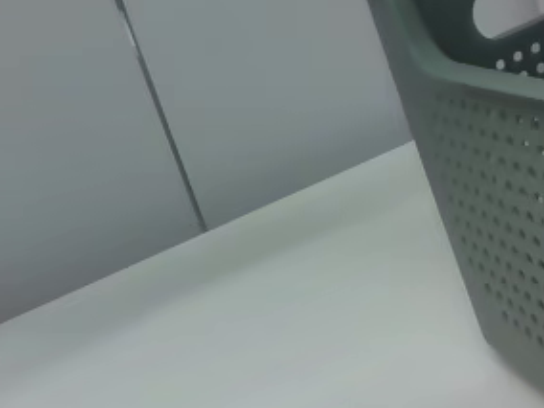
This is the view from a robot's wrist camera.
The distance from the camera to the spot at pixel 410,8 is forty-seven centimetres.
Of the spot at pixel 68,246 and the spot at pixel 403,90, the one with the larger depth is the spot at pixel 68,246.
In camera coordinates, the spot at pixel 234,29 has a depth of ninety-four centimetres.
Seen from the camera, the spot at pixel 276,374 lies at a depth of sixty-one centimetres.
